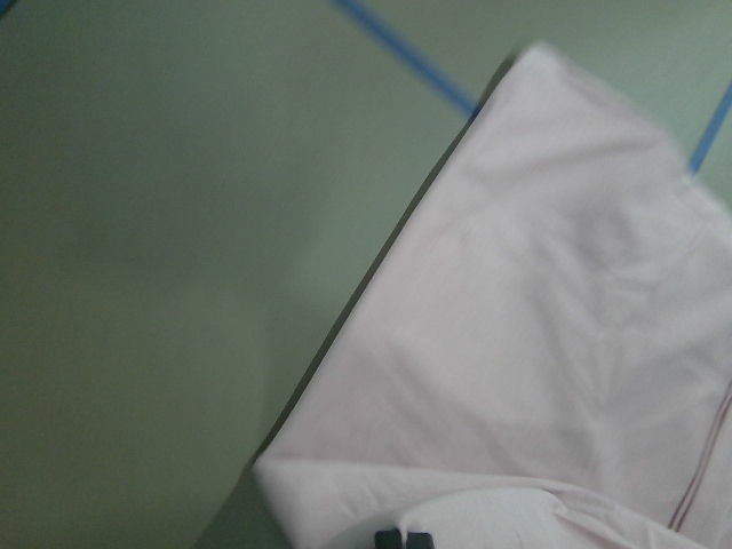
- Tell me if the spot at pixel (692, 160) is farther away than the spot at pixel (295, 60).
= yes
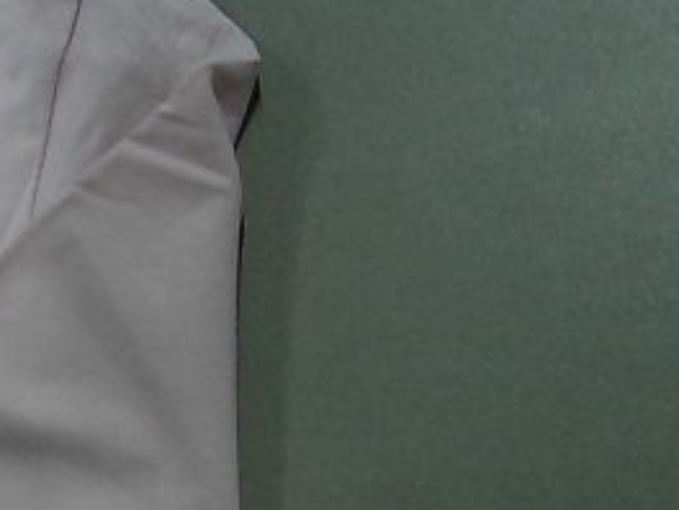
- Tell me if the spot at pixel (402, 482) is farther away than the spot at pixel (29, 109).
= no
